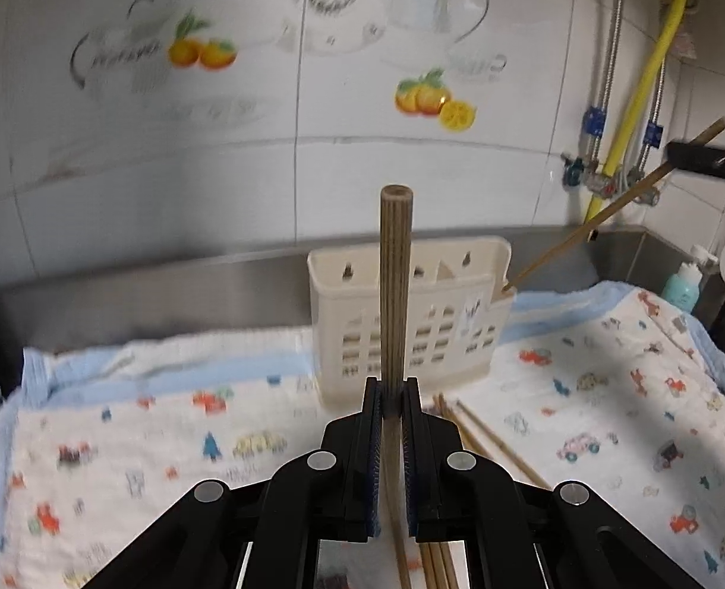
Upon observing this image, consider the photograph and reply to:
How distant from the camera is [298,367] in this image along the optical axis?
388 millimetres

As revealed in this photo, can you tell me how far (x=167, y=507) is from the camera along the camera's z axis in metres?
0.237

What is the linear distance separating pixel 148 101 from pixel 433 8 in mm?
294

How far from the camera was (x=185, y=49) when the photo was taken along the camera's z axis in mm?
249

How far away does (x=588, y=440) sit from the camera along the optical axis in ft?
1.005

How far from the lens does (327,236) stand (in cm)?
40.3

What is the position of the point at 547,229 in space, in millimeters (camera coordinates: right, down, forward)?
(265, -95, 475)

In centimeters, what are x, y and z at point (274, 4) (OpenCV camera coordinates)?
(-8.7, -26.3, 25.0)

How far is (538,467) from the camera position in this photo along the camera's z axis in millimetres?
286

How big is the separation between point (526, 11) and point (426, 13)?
13.4 centimetres

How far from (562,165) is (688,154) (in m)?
0.337

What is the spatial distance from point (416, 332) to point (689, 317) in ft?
1.654

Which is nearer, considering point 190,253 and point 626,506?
point 626,506

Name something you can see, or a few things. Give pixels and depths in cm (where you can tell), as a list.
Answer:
- chopstick (394, 281)
- spare chopsticks (440, 578): 20.6 cm
- printed cloth (152, 447): 28.3 cm
- cream holder (431, 322): 30.3 cm

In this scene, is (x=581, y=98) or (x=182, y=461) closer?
(x=182, y=461)

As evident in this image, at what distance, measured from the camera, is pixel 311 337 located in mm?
415

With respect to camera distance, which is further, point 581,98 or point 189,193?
point 581,98

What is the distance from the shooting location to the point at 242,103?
11.74 inches
